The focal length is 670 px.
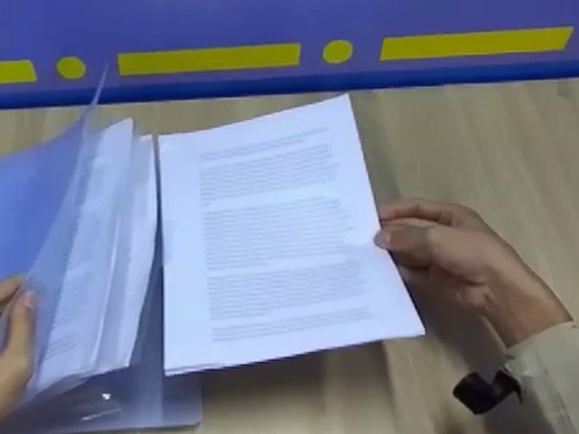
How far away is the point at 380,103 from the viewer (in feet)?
2.797

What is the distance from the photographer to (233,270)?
631 millimetres

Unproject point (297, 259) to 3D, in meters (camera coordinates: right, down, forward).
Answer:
(0.006, 0.040, 0.638)

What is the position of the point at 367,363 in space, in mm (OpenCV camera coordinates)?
(72, 140, 655)

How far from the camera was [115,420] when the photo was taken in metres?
0.587

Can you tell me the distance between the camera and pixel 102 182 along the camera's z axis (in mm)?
651

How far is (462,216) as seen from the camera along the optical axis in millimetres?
637

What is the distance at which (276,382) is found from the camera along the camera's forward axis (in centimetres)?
62.8

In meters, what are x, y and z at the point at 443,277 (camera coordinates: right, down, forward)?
(0.140, 0.057, 0.658)

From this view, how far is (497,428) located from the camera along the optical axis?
24.82 inches

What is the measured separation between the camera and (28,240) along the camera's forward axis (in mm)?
642

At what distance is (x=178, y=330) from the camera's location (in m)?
0.577
